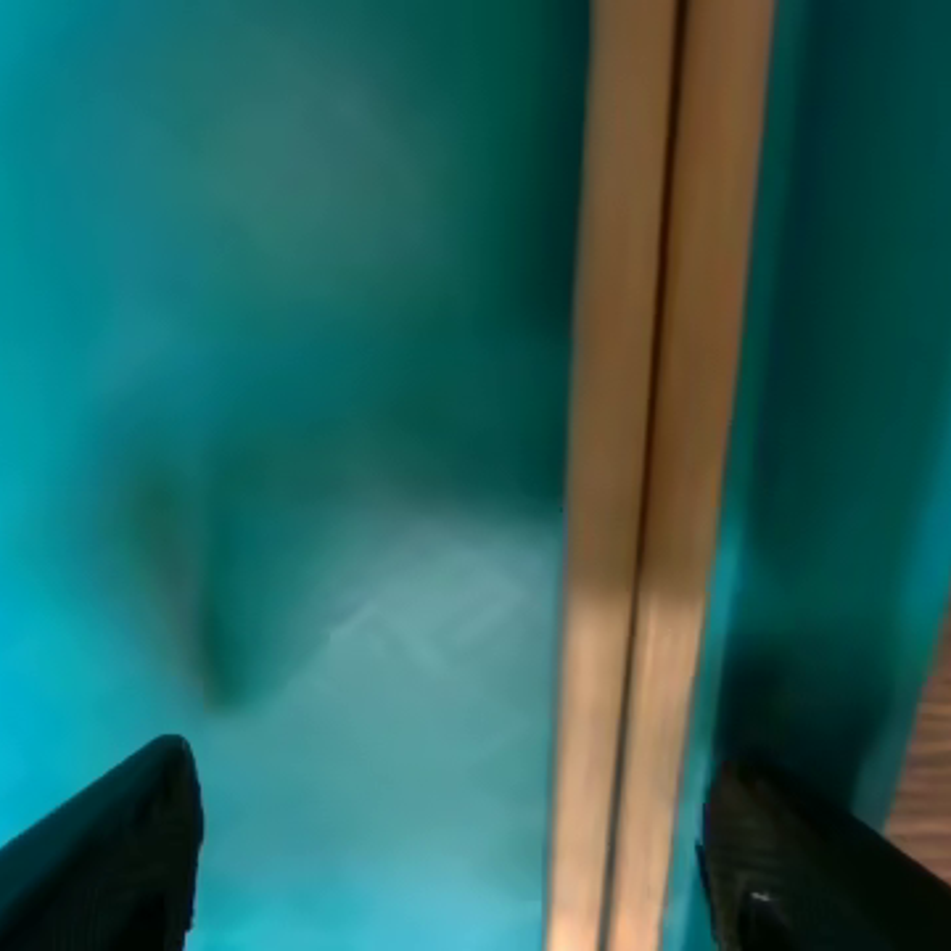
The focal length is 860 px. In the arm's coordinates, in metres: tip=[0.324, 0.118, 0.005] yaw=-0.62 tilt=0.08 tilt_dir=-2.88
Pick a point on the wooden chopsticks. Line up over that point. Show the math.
Wooden chopsticks: at (653, 476)
Where the gripper would land: (450, 748)
Gap right in the picture ≈ 0.020 m
Gap up in the picture ≈ 0.036 m
Picture right, in the arm's axes = (cos(yaw), sin(yaw)) = (cos(-0.62), sin(-0.62)) = (0.814, -0.581)
Picture up, in the arm's axes = (-sin(yaw), cos(yaw)) = (0.581, 0.814)
Move = gap right · picture right + gap up · picture up = 0.020 · (0.814, -0.581) + 0.036 · (0.581, 0.814) = (0.037, 0.018) m
Target = tip + move = (0.324, 0.118) + (0.037, 0.018) = (0.361, 0.136) m
Length of the move = √(0.037² + 0.018²) = 0.041 m
Lined up to begin with (within 0.02 m)? 0.041 ≥ 0.02, so no
